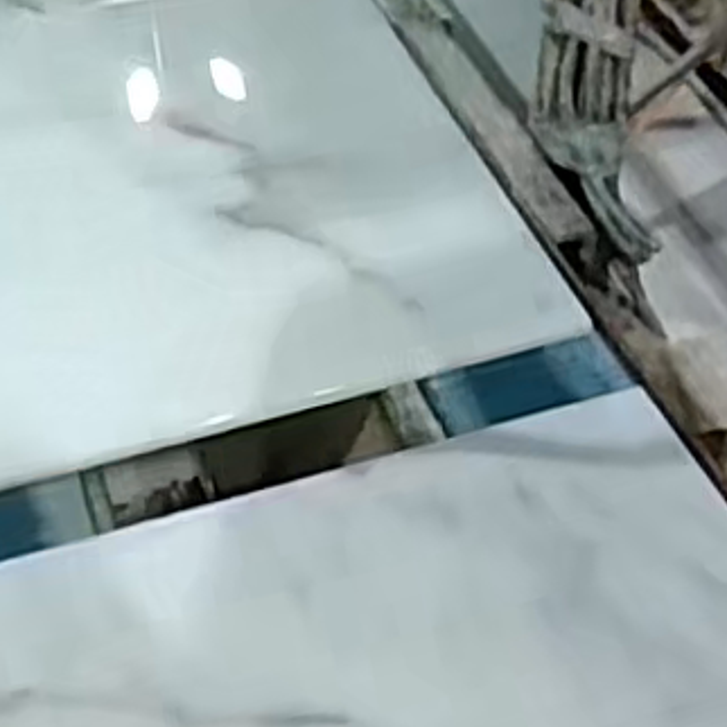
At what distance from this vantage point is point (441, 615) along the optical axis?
25.13 inches

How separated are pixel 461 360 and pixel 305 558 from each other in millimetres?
168

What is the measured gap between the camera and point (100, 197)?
86.8cm

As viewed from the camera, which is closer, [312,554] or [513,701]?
[513,701]

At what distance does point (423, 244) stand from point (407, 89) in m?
0.165

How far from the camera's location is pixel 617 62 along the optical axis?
89.5 cm

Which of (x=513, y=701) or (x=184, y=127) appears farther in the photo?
(x=184, y=127)

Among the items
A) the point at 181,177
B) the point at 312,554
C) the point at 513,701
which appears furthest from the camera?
the point at 181,177

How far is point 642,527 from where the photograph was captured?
0.664m

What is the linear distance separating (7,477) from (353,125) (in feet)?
1.146

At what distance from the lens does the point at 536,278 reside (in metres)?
0.802

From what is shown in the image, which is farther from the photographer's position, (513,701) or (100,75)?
(100,75)

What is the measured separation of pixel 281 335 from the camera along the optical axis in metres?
0.785

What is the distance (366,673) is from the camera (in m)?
0.614

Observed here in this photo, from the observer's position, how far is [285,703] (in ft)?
1.977

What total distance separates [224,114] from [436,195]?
0.564 ft

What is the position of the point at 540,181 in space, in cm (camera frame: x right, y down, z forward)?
(12.0, -12.2, 88.7)

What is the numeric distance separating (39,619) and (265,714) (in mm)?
120

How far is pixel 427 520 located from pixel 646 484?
0.117m

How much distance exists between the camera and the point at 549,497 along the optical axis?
26.93 inches

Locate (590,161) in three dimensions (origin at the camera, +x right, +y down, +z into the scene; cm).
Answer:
(16.3, -14.5, 94.3)

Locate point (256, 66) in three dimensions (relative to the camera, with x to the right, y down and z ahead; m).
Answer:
(-0.077, -0.214, 0.961)

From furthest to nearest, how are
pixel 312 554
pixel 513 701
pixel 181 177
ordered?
1. pixel 181 177
2. pixel 312 554
3. pixel 513 701
